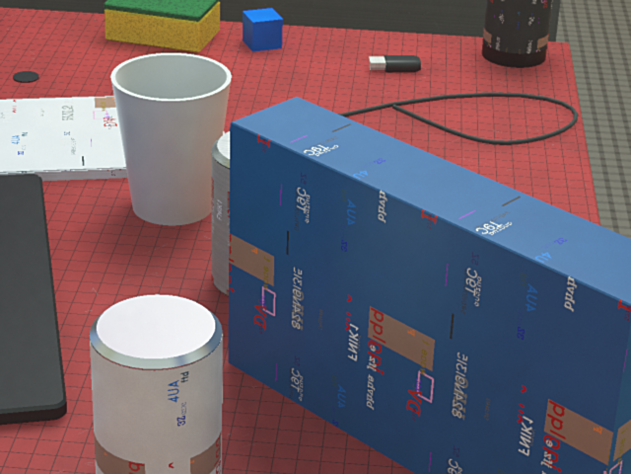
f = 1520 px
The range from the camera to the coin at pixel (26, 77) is 56 inches.
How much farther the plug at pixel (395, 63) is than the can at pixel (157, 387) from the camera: 25 inches.
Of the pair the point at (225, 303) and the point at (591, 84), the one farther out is the point at (591, 84).
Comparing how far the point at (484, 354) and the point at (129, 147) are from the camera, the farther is the point at (129, 147).
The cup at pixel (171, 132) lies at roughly 45 inches from the camera.
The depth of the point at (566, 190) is 49 inches.
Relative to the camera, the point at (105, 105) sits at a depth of 53 inches.
